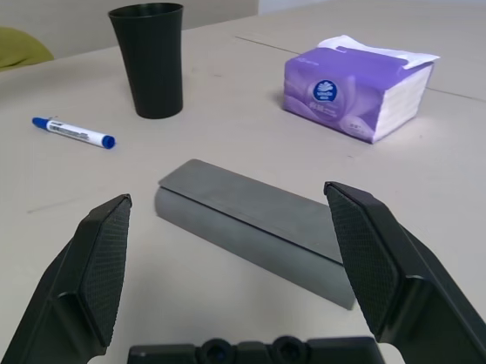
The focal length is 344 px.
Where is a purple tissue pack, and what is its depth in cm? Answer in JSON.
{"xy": [360, 93], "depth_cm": 32.7}
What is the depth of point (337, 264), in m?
0.195
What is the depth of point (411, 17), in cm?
75.0
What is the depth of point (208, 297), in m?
0.213
